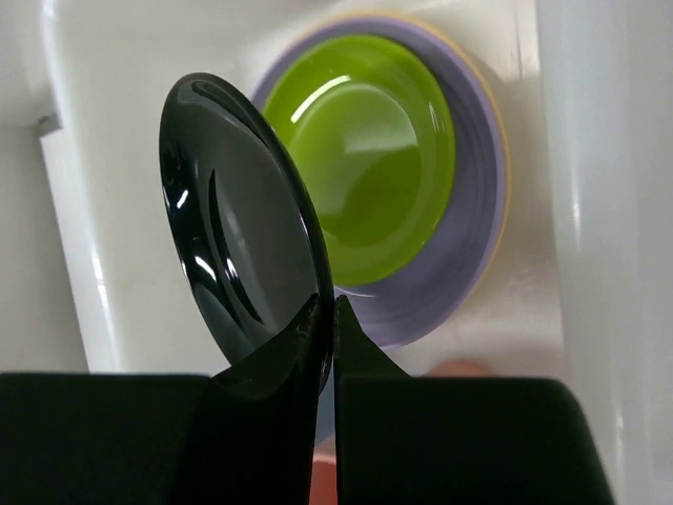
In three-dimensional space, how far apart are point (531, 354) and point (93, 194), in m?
0.295 m
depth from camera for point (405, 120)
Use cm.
23.2 cm
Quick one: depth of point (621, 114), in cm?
19.3 cm
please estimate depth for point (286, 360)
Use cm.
8.6 cm
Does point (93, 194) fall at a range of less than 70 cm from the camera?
Yes
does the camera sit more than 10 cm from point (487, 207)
Yes
